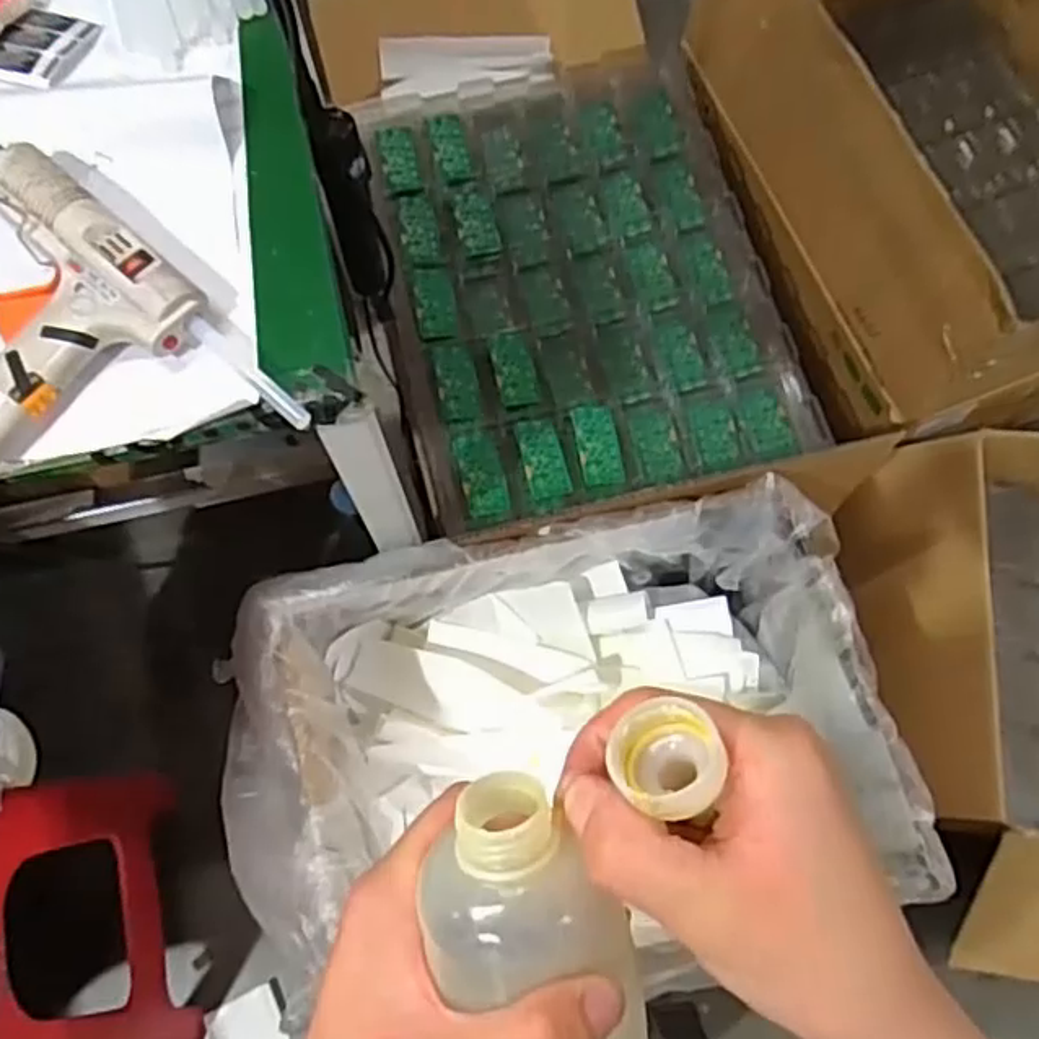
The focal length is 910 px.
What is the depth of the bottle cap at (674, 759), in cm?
24.4
